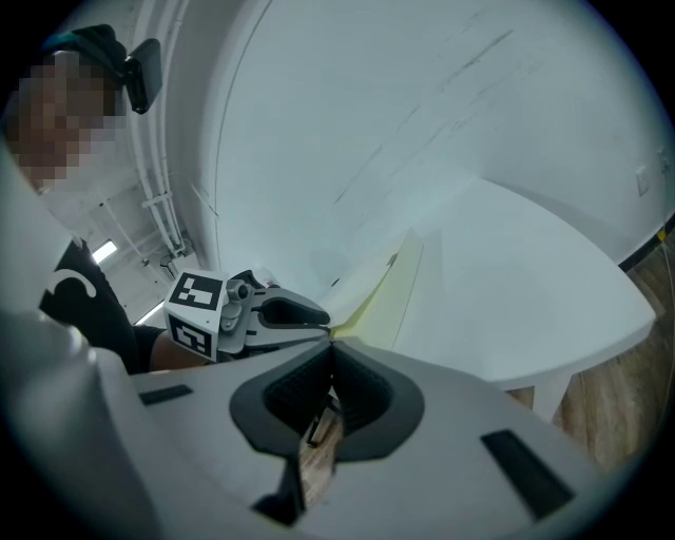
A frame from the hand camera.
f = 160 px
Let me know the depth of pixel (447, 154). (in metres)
0.402 m
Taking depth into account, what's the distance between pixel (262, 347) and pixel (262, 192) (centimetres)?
107.6 cm
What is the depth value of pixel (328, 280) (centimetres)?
108.0 cm
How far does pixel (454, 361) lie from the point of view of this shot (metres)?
0.114 m
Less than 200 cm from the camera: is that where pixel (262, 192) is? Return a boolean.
true
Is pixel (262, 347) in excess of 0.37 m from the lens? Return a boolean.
false
